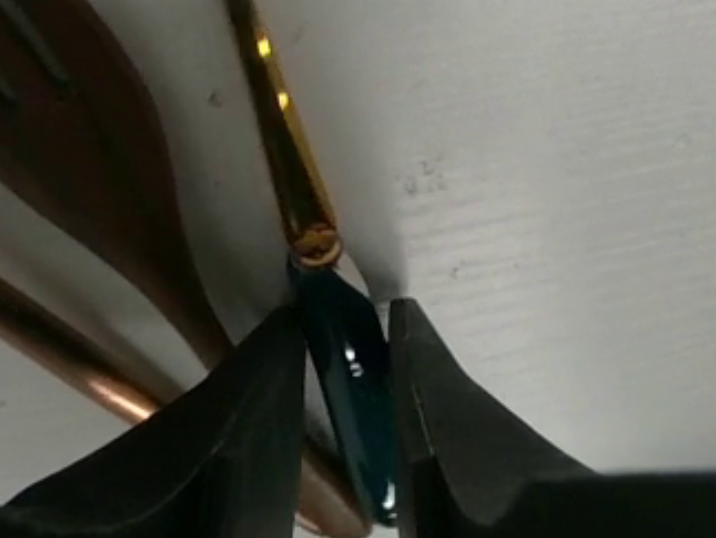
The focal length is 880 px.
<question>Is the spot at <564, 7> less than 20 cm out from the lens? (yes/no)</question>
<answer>yes</answer>
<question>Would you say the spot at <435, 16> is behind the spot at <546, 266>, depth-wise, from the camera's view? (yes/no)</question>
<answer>no</answer>
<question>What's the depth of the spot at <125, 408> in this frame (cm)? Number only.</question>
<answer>14.8</answer>
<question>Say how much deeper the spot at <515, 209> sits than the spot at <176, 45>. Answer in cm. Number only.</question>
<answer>3.2</answer>
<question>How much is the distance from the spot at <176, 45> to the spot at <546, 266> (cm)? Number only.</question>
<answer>7.6</answer>
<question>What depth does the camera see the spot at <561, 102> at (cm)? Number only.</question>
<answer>12.5</answer>
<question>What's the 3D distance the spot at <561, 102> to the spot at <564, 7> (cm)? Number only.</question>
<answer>1.6</answer>
